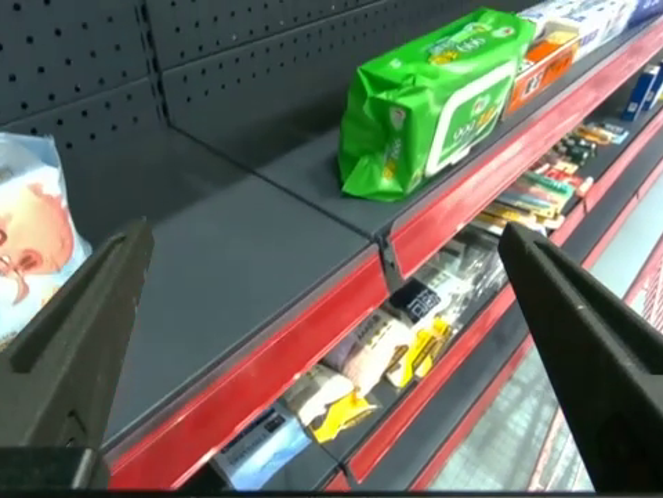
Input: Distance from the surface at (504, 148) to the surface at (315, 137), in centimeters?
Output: Straight line: 19.2 centimeters.
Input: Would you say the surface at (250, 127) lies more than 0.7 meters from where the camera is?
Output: No
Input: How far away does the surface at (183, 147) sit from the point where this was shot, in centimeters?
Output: About 47.4 centimeters.
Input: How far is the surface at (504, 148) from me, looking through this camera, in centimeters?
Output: 47.2 centimeters, roughly.
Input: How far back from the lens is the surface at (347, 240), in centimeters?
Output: Roughly 35.6 centimeters from the viewpoint.
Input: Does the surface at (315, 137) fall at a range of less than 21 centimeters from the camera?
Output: No
